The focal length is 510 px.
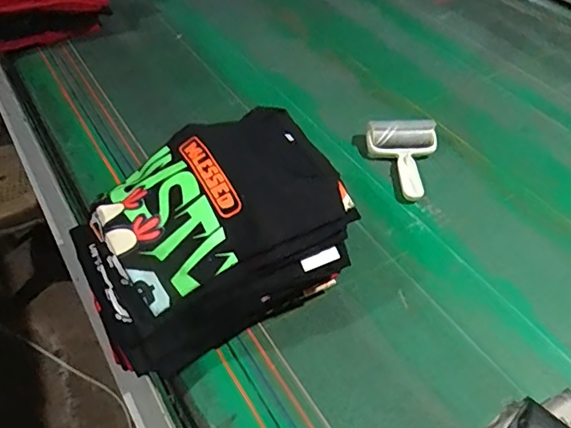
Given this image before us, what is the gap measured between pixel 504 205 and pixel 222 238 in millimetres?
474

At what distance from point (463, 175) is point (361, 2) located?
637 millimetres

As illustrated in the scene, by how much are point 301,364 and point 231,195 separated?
0.234 m

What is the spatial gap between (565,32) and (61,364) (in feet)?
5.207

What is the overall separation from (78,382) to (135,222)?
3.640 feet

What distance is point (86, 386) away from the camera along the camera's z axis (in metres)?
1.474

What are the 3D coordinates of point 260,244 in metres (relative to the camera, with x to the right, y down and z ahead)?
(-0.028, 0.035, 0.573)

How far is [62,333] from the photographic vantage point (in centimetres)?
162.1

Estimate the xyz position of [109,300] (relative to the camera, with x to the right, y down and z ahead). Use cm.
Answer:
(-20.2, 10.0, 59.0)

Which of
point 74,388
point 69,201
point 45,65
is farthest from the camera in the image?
point 74,388

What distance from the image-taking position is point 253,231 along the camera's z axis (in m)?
0.580

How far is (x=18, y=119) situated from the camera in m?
1.066

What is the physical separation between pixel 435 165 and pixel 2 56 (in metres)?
0.913

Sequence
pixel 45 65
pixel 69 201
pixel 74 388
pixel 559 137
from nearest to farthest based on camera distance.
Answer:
pixel 559 137 → pixel 69 201 → pixel 45 65 → pixel 74 388

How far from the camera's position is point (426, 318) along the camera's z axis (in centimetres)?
67.9

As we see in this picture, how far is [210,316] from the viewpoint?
1.915 feet

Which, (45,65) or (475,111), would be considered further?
(45,65)

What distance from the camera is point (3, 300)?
158.9cm

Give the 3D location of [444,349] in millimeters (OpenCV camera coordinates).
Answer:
(204, 174, 650)

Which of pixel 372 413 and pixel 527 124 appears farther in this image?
pixel 527 124

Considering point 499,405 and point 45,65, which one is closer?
point 499,405

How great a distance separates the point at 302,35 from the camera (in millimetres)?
1131

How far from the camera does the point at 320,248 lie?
60.5 cm
